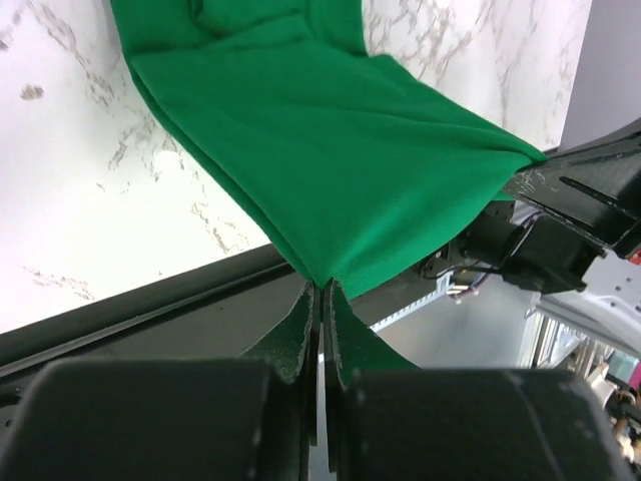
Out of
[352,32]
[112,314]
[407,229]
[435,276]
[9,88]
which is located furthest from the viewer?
[435,276]

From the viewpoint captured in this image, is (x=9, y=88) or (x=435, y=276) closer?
(x=9, y=88)

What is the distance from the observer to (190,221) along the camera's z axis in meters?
0.30

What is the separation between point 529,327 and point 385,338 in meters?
0.48

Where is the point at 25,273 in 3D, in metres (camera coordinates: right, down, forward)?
(-0.189, 0.020, 0.243)

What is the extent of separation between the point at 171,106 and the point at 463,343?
1.940ft

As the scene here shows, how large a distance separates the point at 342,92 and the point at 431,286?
0.35 m

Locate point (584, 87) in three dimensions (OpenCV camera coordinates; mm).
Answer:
(421, -251, 632)

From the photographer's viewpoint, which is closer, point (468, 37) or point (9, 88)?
point (9, 88)

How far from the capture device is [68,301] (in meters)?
0.26

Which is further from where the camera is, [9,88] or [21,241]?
[21,241]

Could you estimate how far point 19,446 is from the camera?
0.03 m

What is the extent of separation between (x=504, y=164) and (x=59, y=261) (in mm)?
286

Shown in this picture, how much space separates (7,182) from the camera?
22.3cm

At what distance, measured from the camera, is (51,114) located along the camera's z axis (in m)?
0.23

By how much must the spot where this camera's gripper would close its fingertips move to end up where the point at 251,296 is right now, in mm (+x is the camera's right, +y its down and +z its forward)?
(-65, 30, 206)

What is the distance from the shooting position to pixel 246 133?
0.21 meters

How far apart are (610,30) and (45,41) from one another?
28.25 inches

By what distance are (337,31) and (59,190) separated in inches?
9.05

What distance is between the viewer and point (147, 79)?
22.3 centimetres

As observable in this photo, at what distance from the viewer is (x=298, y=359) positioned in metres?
0.08

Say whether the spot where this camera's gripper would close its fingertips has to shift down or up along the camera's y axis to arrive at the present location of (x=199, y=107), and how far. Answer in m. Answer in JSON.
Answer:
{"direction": "up", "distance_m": 0.095}

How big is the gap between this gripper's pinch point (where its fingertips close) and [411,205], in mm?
62

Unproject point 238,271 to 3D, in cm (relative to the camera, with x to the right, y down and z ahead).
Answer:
(-7.6, 2.5, 34.1)

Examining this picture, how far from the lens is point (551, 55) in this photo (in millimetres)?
531

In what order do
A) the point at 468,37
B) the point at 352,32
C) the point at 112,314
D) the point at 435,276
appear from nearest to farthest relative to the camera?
the point at 112,314, the point at 352,32, the point at 468,37, the point at 435,276

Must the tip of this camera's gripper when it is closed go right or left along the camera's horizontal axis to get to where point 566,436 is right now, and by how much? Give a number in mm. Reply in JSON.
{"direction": "right", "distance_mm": 20}
